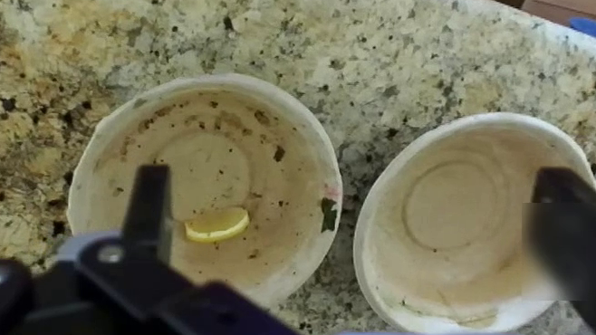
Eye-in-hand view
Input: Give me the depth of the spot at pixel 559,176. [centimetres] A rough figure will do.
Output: 16
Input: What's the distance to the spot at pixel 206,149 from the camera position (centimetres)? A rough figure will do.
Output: 54
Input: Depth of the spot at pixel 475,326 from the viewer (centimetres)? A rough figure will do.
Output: 58
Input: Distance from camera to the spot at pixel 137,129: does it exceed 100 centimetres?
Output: nope
